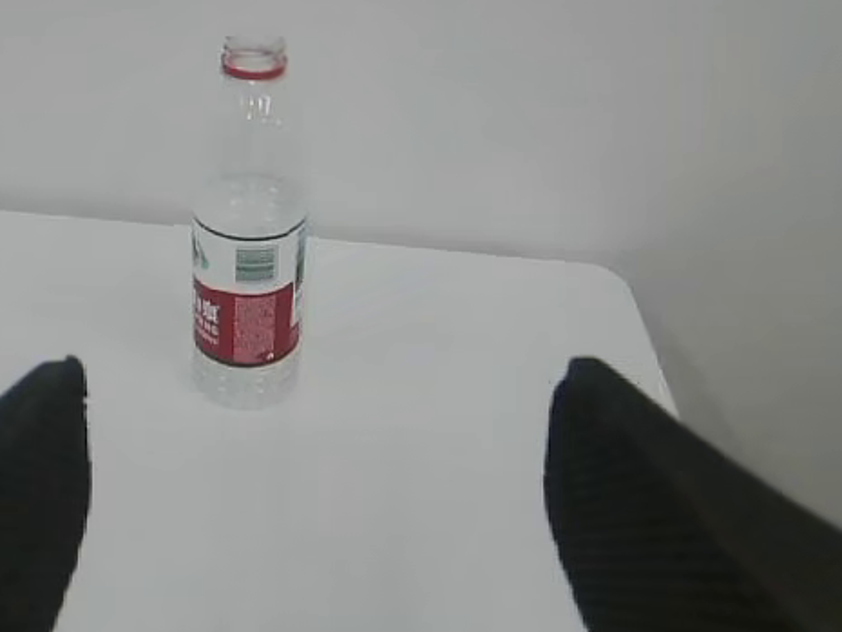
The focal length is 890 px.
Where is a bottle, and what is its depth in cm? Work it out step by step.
Pixel: (248, 225)
Edges: (194, 220), (305, 224)
Size in the image = √((305 - 194)² + (224 - 220)²) = 111 px
Physical size ≈ 5.6 cm
Distance from the camera = focal length · physical size / size in the image = 890 · 5.6 / 111 = 44.9 cm
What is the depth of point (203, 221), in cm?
45.2
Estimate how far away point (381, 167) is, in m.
0.662
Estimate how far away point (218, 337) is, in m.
0.486
